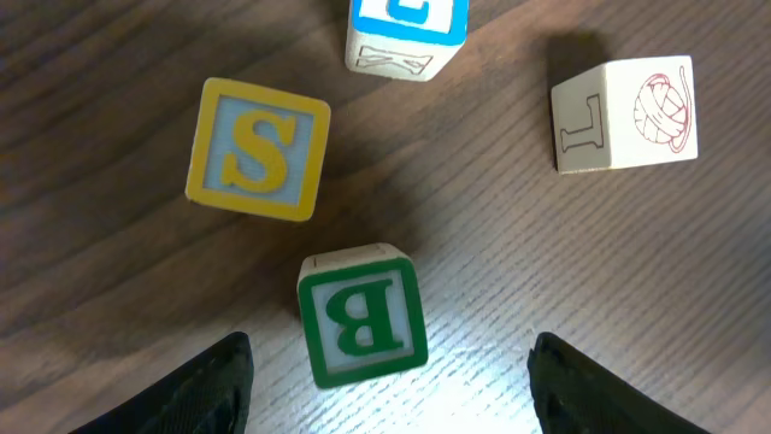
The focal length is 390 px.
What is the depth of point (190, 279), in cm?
11.8
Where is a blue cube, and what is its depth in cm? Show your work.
Position in the image: (407, 29)
Edge pixels: (347, 40), (464, 40)
Apparent span = 464 − 347 = 117 px
Real span ≈ 3.1 cm
Depth = focal length × real span ÷ apparent span = 390 × 3.1 ÷ 117 = 10.3 cm
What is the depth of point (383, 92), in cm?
12.6
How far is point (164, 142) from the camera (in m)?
0.115
